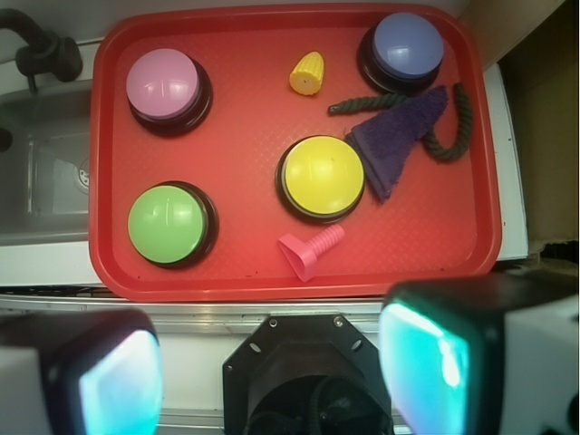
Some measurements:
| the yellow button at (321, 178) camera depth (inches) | 11 |
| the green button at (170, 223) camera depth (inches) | 10 |
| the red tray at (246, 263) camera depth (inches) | 12 |
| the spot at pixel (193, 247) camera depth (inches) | 11 |
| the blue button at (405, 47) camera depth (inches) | 11 |
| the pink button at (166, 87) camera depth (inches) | 11 |
